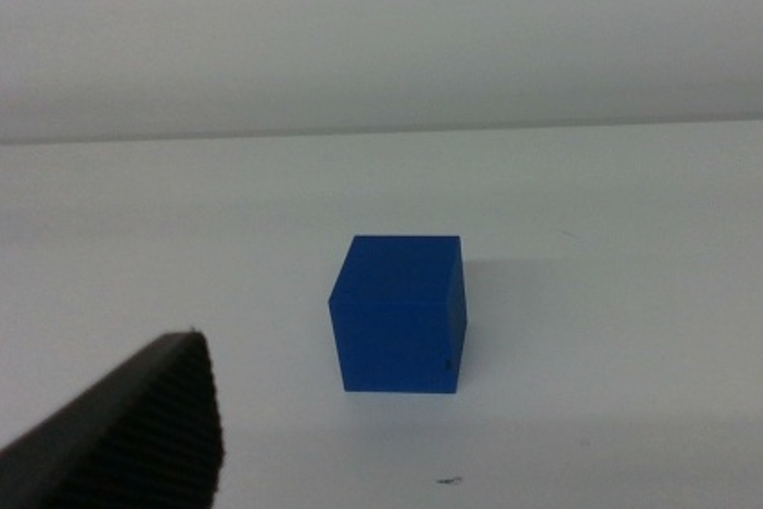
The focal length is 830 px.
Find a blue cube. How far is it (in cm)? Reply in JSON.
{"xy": [397, 297], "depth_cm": 33.9}
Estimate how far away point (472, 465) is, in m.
0.325
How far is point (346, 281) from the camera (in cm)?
34.9
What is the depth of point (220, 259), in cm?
45.6
